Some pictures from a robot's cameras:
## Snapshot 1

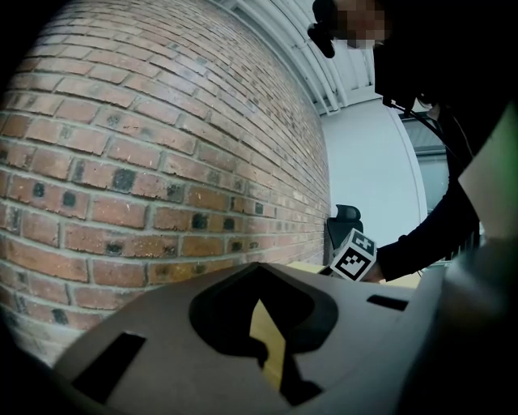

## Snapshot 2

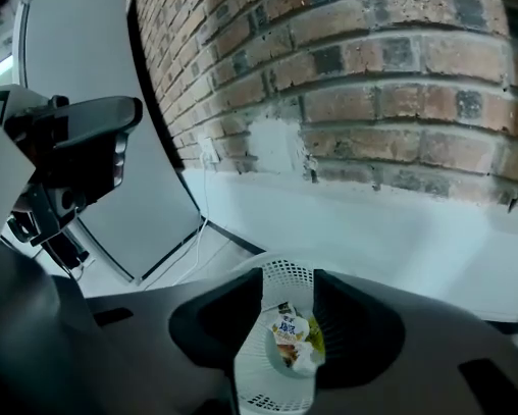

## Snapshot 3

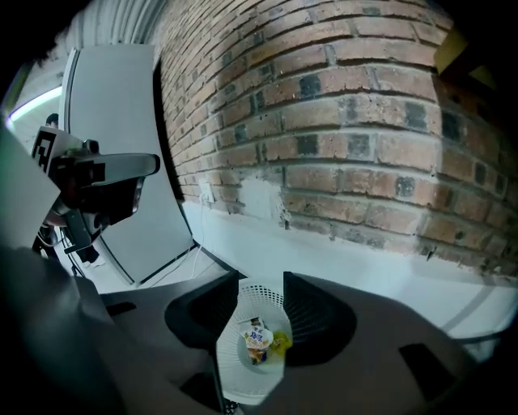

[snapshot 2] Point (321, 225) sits 0.309 m from the camera.
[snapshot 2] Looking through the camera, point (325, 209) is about 0.279 m away.
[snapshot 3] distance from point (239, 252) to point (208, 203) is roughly 0.272 m
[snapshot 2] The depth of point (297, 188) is 0.312 m.
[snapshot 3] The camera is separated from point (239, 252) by 0.479 m.
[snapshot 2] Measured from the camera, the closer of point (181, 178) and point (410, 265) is point (410, 265).
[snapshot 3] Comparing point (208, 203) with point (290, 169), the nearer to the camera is point (290, 169).
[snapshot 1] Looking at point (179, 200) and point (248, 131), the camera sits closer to point (179, 200).
